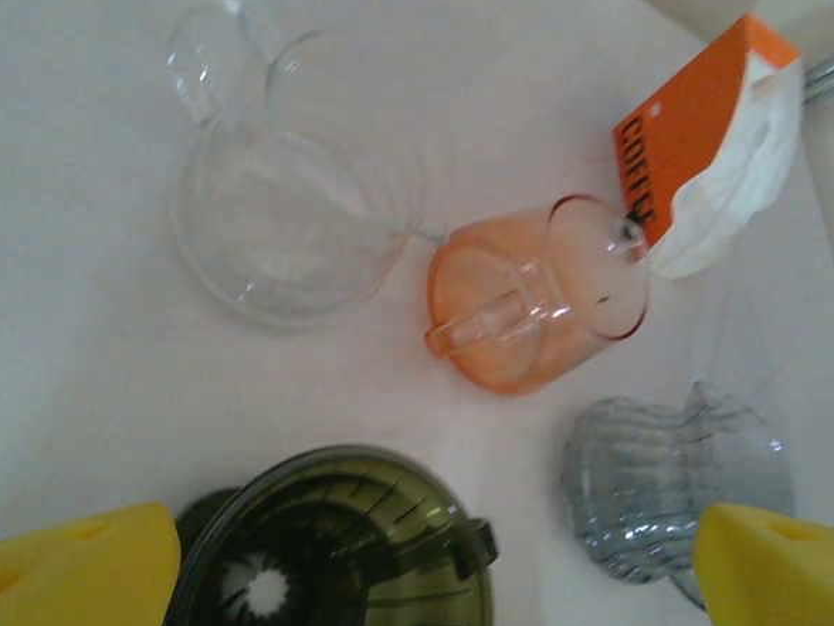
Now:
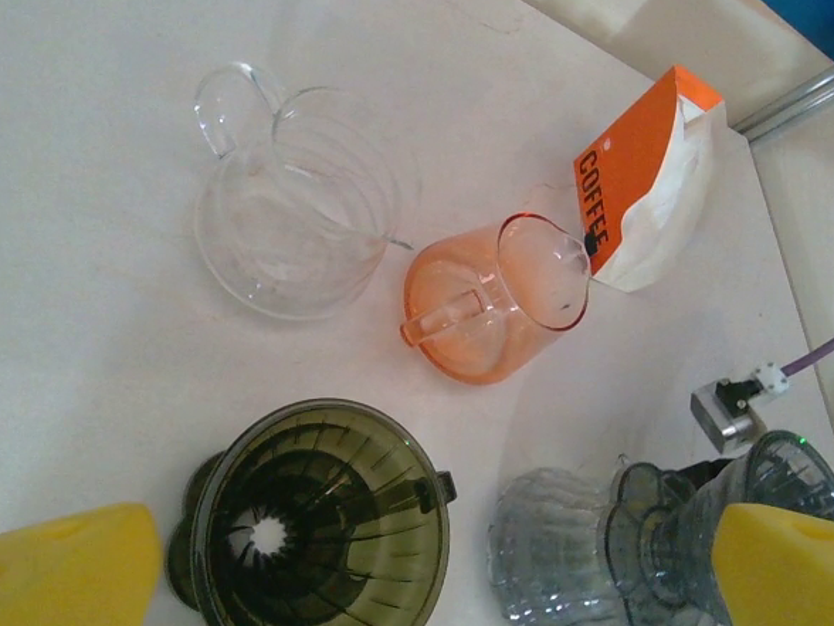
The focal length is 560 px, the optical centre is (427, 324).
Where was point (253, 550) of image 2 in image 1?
[248, 613]
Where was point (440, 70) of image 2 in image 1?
[464, 20]
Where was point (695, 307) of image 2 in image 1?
[742, 294]
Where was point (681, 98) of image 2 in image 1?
[751, 54]
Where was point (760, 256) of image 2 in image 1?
[808, 234]
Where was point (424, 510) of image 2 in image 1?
[462, 576]
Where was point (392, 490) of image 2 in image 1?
[420, 547]
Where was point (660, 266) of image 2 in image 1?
[713, 250]
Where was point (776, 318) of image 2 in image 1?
[824, 304]
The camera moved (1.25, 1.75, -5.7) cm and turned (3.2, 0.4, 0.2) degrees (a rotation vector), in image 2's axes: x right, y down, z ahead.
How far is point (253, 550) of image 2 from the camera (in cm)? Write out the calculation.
Same point in image 1: (248, 613)
Lens distortion: small
Corrected for the turn = (248, 613) rotated by (-3.2, -0.4, -0.2) degrees = (239, 655)
Parallax in y = 655 − 550 = 105 px
Pixels from centre = 655 − 324 = 331 px
Depth = (focal length × move down − pixels from centre × move ahead) / parallax = (560 × 1.75 − 331 × (-5.7)) / 105 = (980 − (-1886.7)) / 105 = 2866.7 / 105 = 27.3 cm
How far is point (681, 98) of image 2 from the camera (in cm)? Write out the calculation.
Same point in image 1: (751, 54)
Lens distortion: small
Corrected for the turn = (751, 54) rotated by (-3.2, -0.4, -0.2) degrees = (737, 91)
Parallax in x = 737 − 681 = 56 px
Pixels from centre = 737 − 427 = 310 px
Depth = (focal length × move right − pixels from centre × move ahead) / parallax = (560 × 1.25 − 310 × (-5.7)) / 56 = (700 − (-1767)) / 56 = 2467 / 56 = 44.1 cm
